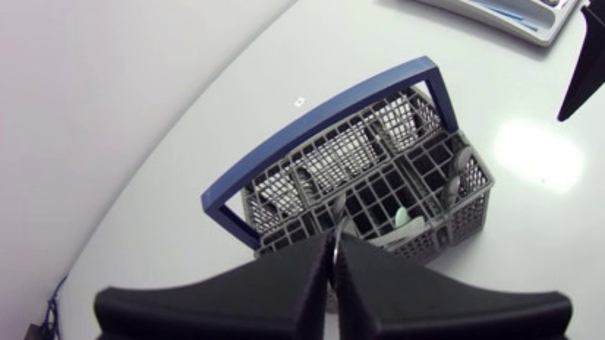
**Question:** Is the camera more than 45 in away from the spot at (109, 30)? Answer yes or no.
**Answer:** No.

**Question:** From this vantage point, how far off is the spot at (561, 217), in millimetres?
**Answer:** About 291 mm.

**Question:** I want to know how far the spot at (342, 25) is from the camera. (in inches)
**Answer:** About 24.5 in.

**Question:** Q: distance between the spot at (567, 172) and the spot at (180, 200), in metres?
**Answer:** About 0.611 m.

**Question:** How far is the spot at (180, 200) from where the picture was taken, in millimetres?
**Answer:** About 583 mm.

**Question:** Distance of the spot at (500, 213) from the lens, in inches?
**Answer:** About 13.1 in.

